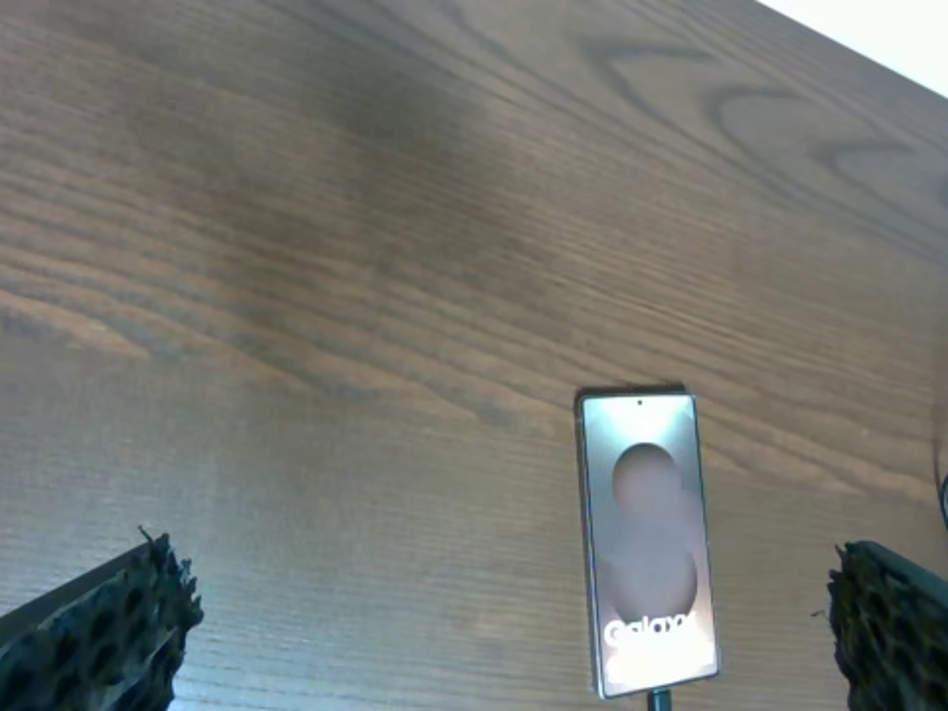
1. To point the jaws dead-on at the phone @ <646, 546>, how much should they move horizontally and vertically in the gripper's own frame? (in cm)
Right by 8.4 cm, then down by 18.1 cm
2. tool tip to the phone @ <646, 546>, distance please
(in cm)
Roughly 28.6 cm
